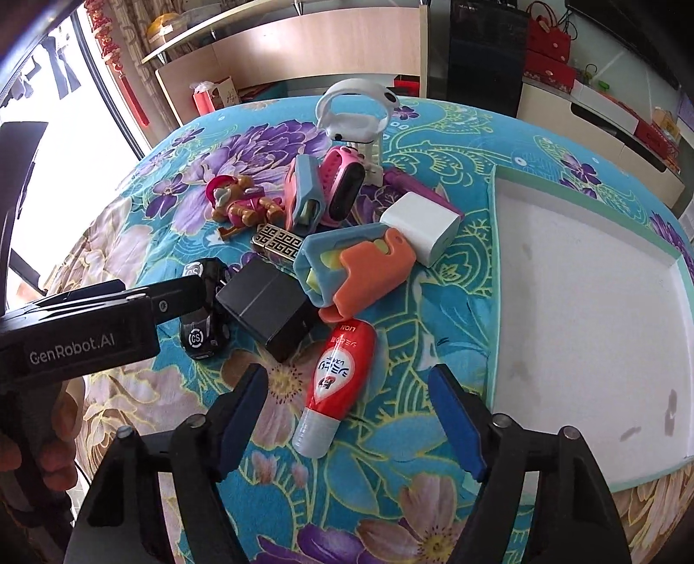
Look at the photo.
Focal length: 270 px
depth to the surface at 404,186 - 21 centimeters
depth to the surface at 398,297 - 16 centimeters
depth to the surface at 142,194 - 26 centimeters
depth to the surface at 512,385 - 13 centimeters
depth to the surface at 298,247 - 17 centimeters
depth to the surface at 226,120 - 35 centimeters
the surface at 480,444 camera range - 6 centimeters
